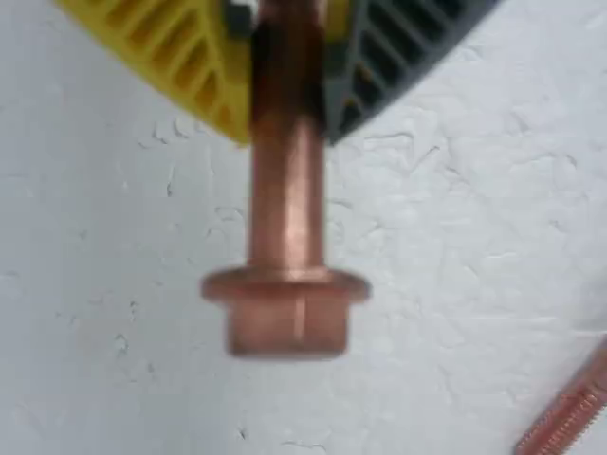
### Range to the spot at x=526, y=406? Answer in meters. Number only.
0.199

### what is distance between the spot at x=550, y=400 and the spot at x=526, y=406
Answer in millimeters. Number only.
11

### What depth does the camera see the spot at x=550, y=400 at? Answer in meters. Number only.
0.198

